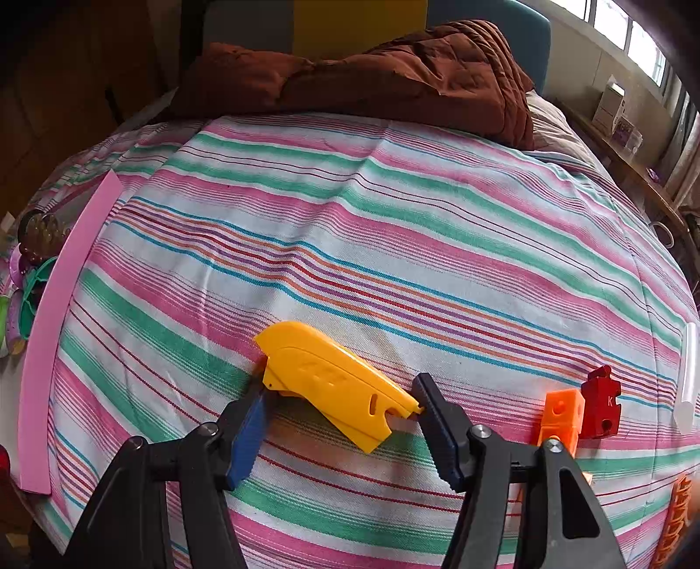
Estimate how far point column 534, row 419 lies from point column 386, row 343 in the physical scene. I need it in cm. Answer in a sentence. Point column 534, row 419 lies at a distance from point column 386, row 343 of about 9.5 centimetres.
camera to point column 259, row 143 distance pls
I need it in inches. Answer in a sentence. The depth of point column 259, row 143 is 8.6 inches.
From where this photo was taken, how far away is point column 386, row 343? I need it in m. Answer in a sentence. Along the camera's viewing axis, point column 386, row 343 is 0.131 metres out.
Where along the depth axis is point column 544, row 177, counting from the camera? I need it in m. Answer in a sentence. The z-distance from the camera to point column 544, row 177 is 0.212 metres.
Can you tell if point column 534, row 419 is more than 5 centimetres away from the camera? Yep
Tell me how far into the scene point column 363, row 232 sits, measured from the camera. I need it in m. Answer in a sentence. Point column 363, row 232 is at a depth of 0.165 metres.
